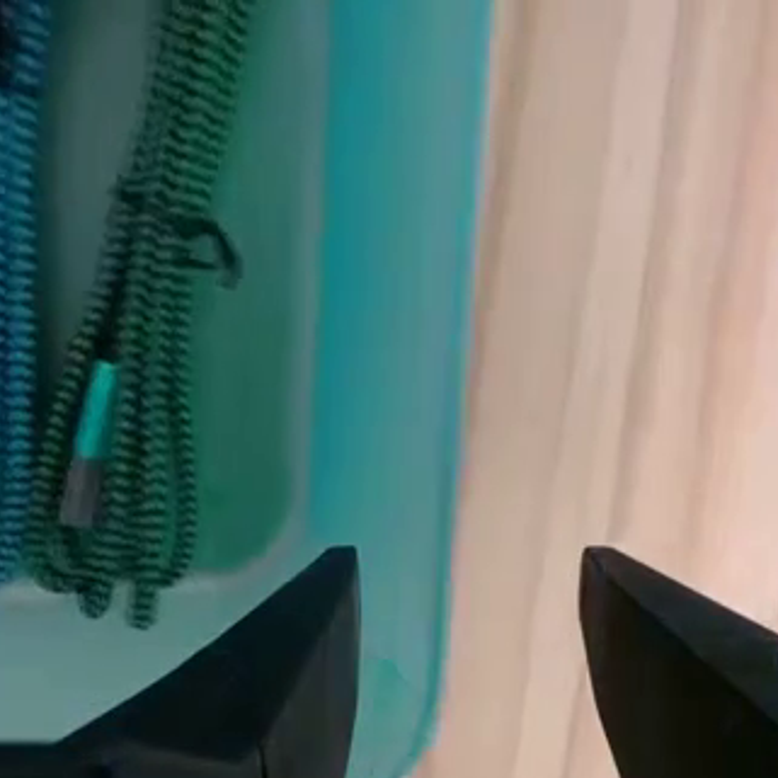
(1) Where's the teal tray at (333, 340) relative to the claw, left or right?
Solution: left
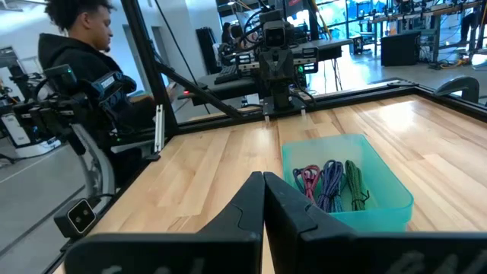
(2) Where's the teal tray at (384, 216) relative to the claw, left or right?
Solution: right
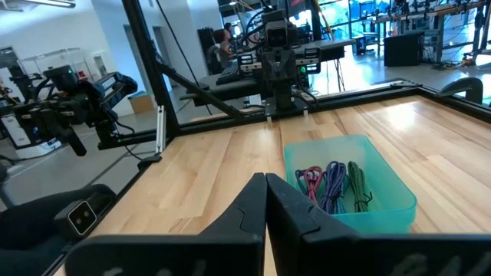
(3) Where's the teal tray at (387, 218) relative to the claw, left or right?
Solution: right
